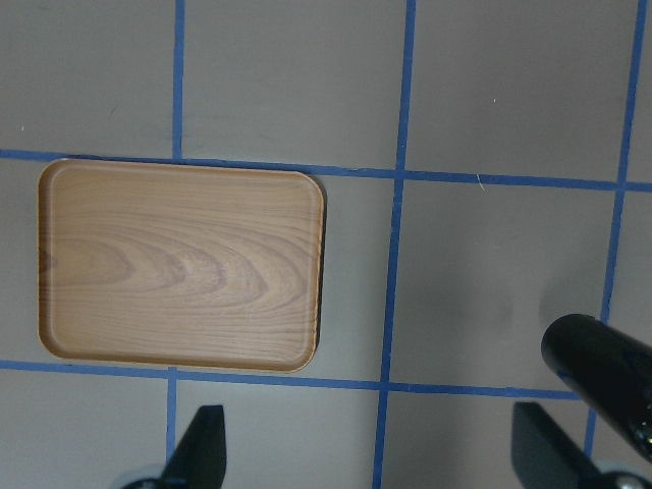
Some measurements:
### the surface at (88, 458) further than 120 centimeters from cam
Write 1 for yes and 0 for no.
0

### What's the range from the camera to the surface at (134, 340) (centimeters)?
53.7 centimeters

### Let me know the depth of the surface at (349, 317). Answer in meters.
0.534 meters

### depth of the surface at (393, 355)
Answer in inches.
21.2 inches

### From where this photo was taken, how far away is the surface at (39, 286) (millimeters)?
527 millimeters

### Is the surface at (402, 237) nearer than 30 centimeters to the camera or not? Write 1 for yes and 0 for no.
0

